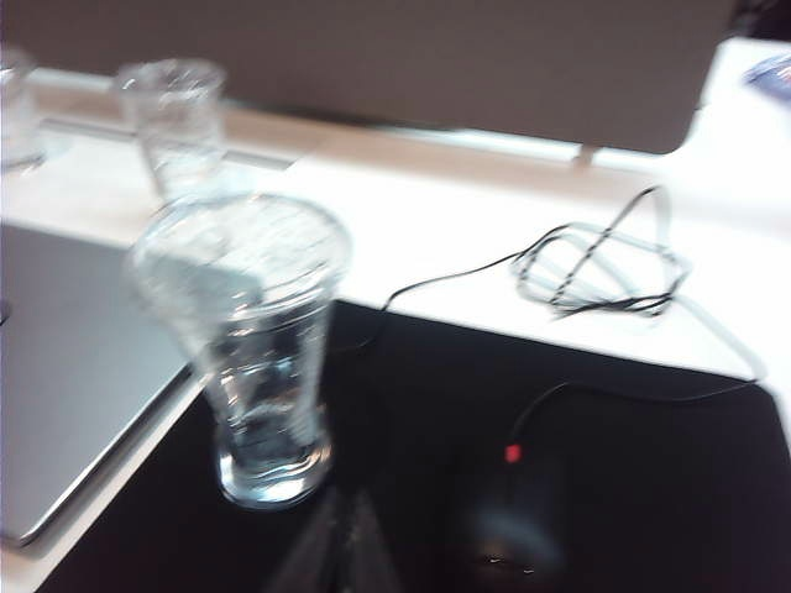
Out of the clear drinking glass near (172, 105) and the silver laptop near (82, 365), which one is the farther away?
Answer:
The clear drinking glass
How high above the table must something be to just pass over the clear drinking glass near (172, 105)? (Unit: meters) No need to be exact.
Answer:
0.13 m
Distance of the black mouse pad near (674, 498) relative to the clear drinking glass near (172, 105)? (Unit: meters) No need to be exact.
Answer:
0.47 m
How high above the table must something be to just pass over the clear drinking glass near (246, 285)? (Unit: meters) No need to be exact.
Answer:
0.16 m
